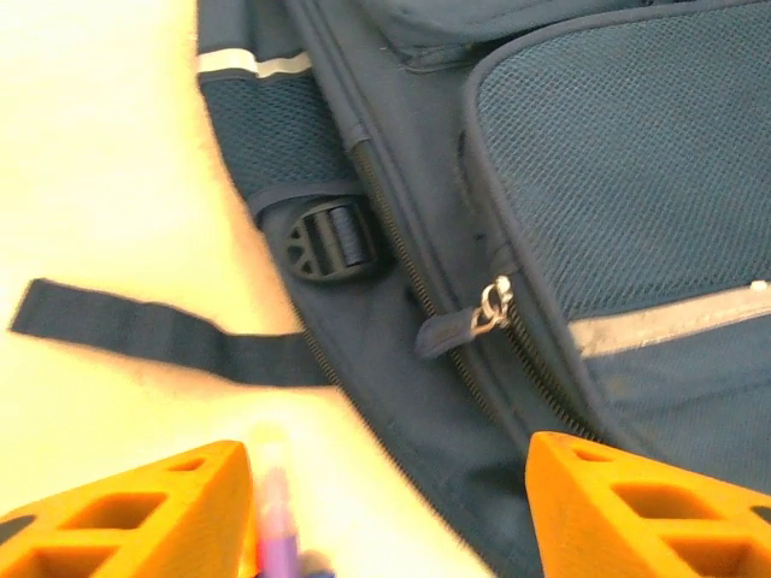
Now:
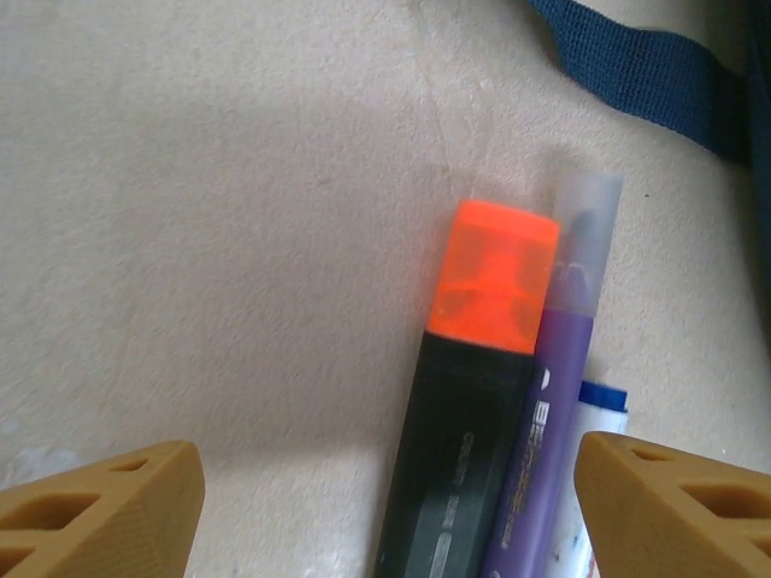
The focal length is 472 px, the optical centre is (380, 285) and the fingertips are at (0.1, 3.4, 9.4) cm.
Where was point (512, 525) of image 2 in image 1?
out of view
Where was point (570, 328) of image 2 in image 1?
[277, 547]
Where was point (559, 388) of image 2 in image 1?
out of view
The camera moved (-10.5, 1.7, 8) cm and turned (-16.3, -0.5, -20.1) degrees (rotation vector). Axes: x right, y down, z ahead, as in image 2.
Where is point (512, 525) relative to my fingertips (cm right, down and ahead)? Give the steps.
Match in image 1: out of view, so can't triangulate
Depth by eye: about 11.2 cm
Right of the camera = (x - centre x) * depth / focal length = (512 - 380) * 11.2 / 472 = 3.1 cm
Down from the camera = (y - centre y) * depth / focal length = (525 - 285) * 11.2 / 472 = 5.7 cm
From the fingertips = (right, down, depth) - fingertips = (3.1, 5.7, 11.2) - (0.1, 3.4, 9.4) = (3.0, 2.3, 1.8) cm
Between the fingers? no
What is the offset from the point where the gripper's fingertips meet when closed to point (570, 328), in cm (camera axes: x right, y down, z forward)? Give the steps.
Match in image 1: (277, 547)
Lens distortion: small
With the camera's turn undone = (277, 547) rotated by (16.3, 0.5, 20.1) degrees = (237, 350)
Shift in x = 237 - 570 = -333 px
Pixels from centre = 237 - 380 = -143 px
Depth = (focal length * move right - pixels from centre * move ahead) / shift = (472 * (-10.5) - (-143) * 8) / (-333) = (-4956 - (-1144)) / (-333) = -3812 / (-333) = 11.4 cm
Right of the camera = (x - centre x) * depth / focal length = (570 - 380) * 11.4 / 472 = 4.6 cm
Down from the camera = (y - centre y) * depth / focal length = (328 - 285) * 11.4 / 472 = 1.0 cm
From the fingertips = (right, down, depth) - fingertips = (4.6, 1.0, 11.4) - (0.1, 3.4, 9.4) = (4.5, -2.4, 2.0) cm
Between the fingers? no
